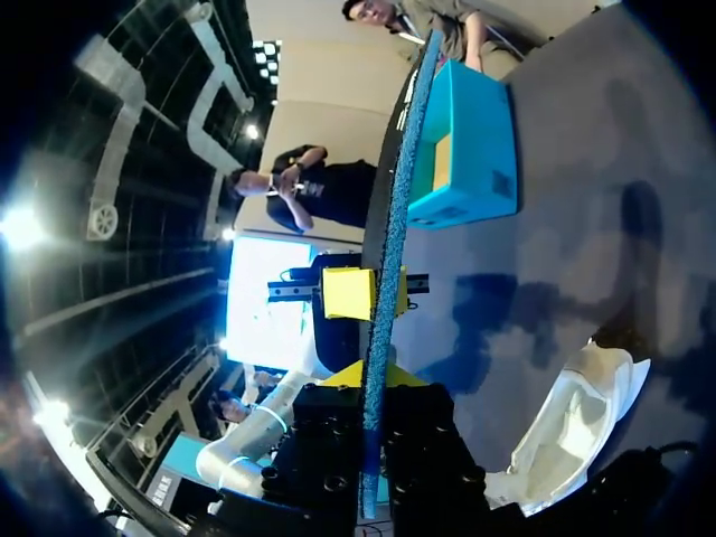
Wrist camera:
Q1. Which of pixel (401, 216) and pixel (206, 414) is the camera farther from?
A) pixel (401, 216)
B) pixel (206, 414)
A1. B)

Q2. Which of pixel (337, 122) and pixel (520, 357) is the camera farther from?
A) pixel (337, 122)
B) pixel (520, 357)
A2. A)

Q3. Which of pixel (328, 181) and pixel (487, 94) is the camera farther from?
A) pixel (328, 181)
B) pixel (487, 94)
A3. A)

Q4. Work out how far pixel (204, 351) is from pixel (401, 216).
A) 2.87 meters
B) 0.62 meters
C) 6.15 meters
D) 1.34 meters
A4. C)

